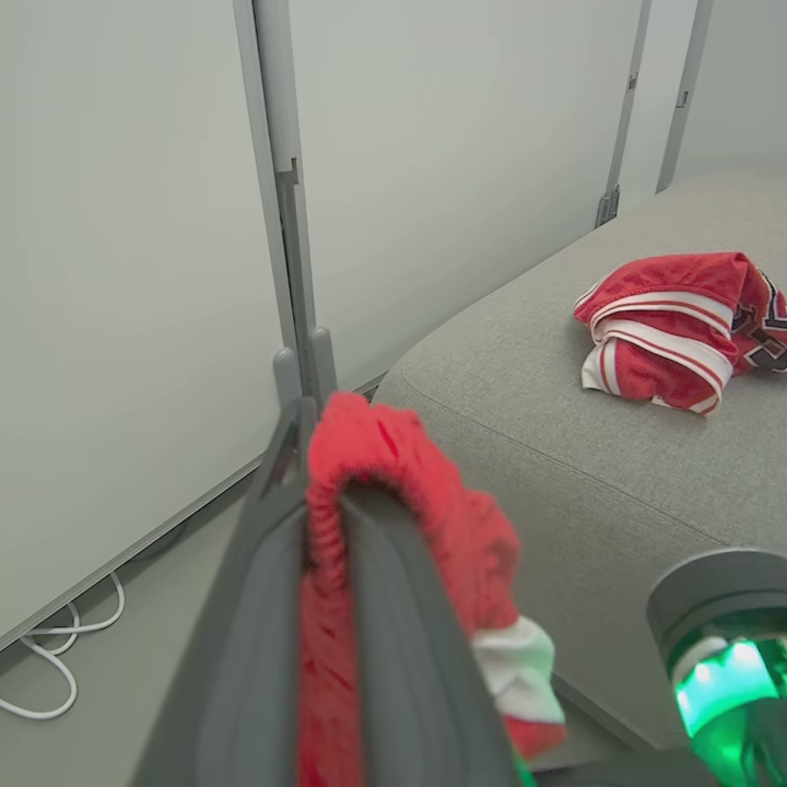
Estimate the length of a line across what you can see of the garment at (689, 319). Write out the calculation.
True size ~ 12.5 cm
Edge pixels: (682, 255), (700, 413)
Apparent size = sqrt((700 - 682)**2 + (413 - 255)**2) = 159 px
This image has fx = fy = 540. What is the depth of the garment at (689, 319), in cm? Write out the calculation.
Depth = focal length * true size / apparent size = 540 * 12.5 / 159 = 42.5 cm
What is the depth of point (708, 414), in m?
0.419
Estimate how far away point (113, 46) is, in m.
0.493
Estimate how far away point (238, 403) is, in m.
0.771
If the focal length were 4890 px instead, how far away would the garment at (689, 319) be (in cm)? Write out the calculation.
Depth = focal length * true size / apparent size = 4890 * 12.5 / 159 = 384.4 cm
